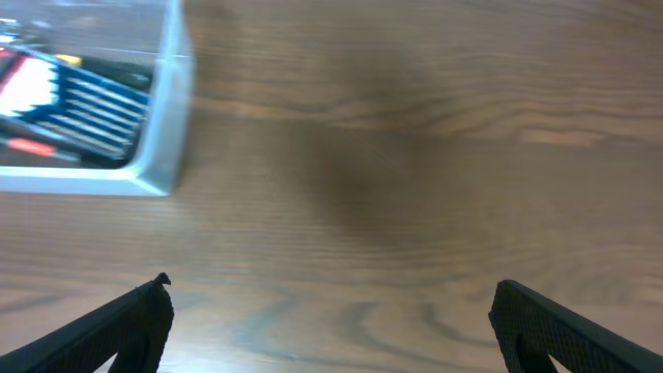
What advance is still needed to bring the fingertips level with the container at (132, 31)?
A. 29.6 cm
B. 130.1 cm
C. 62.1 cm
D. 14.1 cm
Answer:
A.
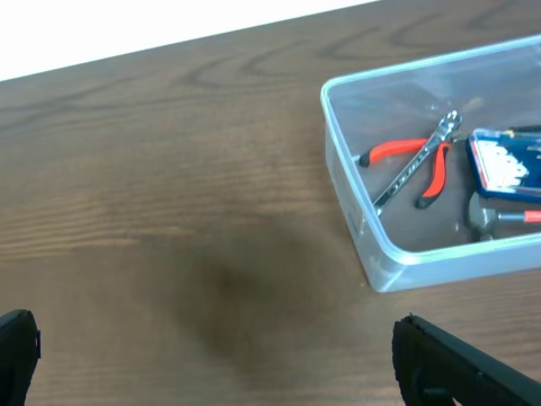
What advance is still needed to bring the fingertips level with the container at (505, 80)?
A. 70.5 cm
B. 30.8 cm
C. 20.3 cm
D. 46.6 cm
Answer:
B.
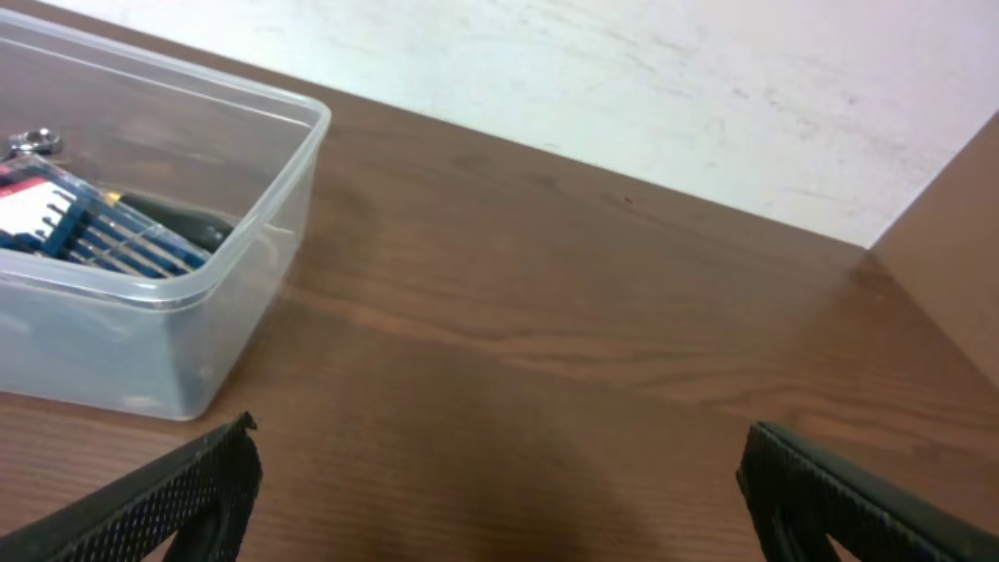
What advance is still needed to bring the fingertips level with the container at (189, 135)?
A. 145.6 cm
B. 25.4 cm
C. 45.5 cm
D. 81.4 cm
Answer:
B.
